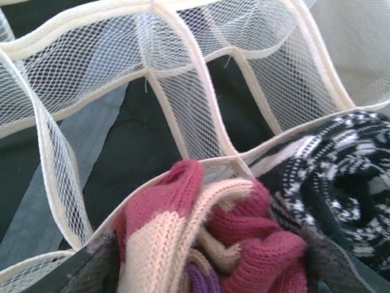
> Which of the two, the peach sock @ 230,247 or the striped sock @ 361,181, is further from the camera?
striped sock
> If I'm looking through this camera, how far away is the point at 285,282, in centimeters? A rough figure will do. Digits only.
8
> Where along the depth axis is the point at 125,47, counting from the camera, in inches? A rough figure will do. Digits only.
6
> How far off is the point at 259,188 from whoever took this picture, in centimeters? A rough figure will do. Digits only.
9
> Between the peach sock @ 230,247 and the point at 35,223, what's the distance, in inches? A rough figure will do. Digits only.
5
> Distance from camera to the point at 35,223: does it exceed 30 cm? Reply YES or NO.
NO
